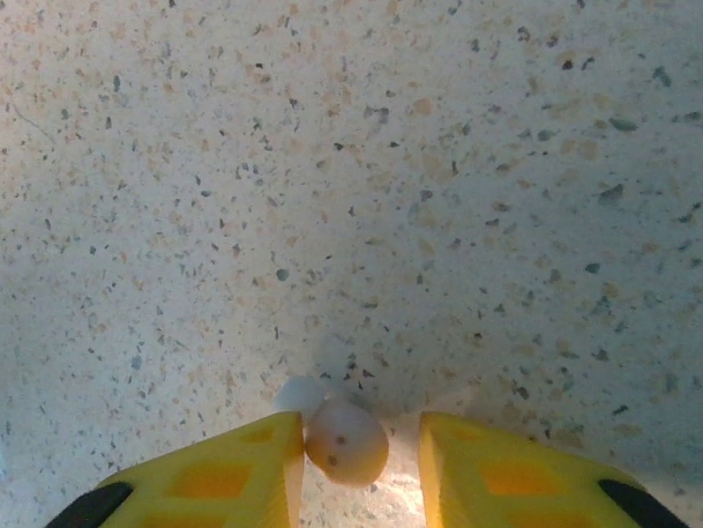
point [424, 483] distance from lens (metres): 0.087
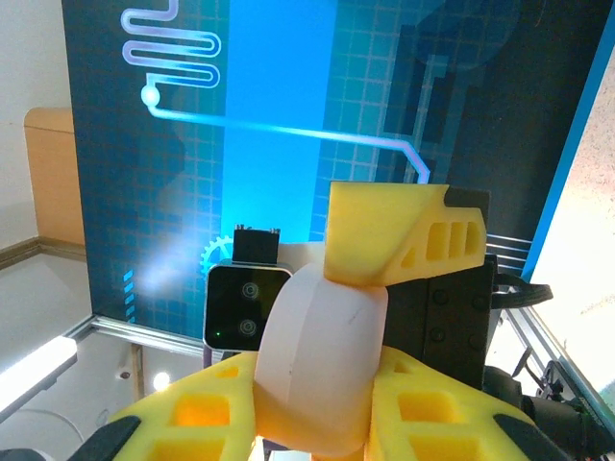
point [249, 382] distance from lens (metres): 0.075
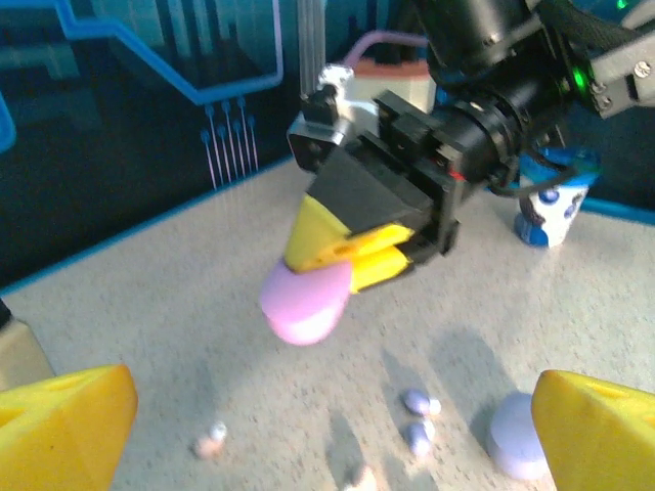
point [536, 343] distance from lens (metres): 0.367
